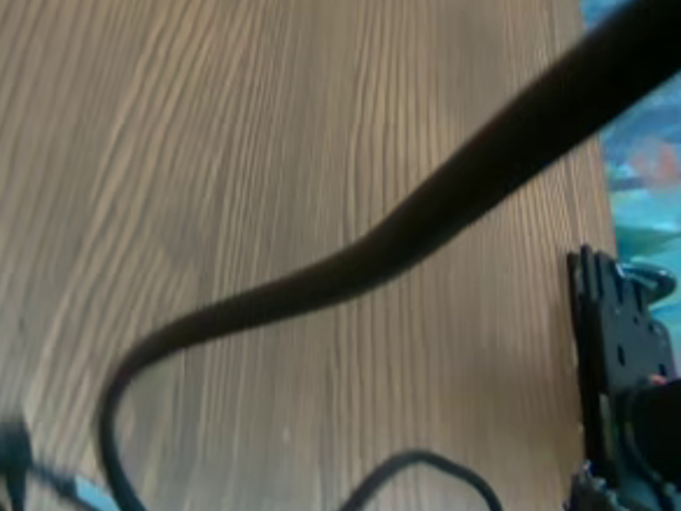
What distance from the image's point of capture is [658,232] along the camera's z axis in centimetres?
127.0

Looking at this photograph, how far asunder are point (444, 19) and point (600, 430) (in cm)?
37.0

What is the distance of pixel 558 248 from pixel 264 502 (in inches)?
13.52

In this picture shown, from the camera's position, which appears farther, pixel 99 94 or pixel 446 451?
pixel 446 451

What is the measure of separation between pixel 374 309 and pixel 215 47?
0.693 feet

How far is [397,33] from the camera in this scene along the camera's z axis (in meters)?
0.65

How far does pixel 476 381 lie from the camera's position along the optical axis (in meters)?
0.52

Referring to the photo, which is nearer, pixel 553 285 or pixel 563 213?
pixel 553 285

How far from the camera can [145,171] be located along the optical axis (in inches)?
17.54

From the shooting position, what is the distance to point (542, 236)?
0.63 meters

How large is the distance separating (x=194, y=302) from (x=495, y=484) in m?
0.22

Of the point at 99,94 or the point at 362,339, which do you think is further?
the point at 362,339

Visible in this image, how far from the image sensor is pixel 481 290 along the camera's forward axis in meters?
0.56

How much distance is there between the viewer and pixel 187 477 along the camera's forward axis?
14.90 inches

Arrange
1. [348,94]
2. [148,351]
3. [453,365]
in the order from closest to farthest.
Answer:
[148,351] < [453,365] < [348,94]

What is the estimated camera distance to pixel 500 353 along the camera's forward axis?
1.789ft

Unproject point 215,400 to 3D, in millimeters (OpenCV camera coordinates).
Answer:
(-68, 78, 406)

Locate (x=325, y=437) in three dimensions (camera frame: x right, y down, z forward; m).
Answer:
(-0.010, 0.103, 0.436)

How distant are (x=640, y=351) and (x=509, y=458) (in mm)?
148

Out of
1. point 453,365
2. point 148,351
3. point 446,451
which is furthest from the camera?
point 453,365

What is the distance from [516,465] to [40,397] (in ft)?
1.00

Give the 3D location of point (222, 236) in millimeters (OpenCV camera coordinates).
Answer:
(-72, -11, 456)

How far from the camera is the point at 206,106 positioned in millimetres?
495
